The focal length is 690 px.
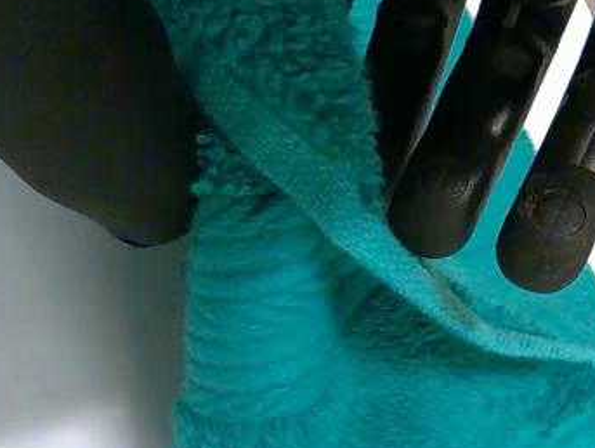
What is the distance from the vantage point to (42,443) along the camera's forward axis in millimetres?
139

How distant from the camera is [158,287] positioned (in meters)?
0.171

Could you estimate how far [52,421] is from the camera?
5.60 inches

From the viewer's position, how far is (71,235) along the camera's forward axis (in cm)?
16.2

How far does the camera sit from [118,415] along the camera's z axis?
152 millimetres

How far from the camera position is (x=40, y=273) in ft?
0.504

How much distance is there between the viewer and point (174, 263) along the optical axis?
178 millimetres

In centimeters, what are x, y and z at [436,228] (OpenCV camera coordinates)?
(2.4, 0.1, 11.6)

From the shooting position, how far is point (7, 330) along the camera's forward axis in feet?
0.472

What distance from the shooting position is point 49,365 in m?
0.146
